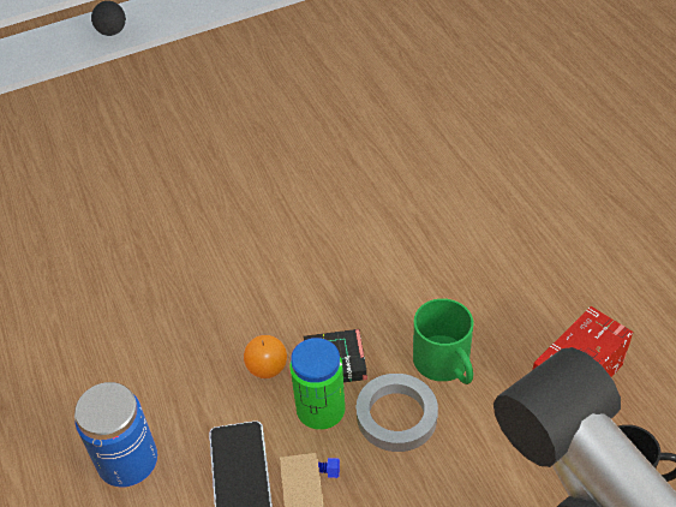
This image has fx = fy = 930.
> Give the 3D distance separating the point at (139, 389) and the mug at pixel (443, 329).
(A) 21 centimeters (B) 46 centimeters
B
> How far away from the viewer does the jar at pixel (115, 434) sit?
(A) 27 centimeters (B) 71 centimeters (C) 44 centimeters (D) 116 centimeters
D
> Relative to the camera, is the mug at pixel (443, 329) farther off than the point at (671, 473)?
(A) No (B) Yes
B
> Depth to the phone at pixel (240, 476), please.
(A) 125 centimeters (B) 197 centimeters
A
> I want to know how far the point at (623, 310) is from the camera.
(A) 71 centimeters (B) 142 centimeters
B
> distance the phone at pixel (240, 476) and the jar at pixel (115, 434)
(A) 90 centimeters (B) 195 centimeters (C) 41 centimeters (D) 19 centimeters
D
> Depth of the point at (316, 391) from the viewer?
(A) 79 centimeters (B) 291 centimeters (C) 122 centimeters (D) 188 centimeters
C
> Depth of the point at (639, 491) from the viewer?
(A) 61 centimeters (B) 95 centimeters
B
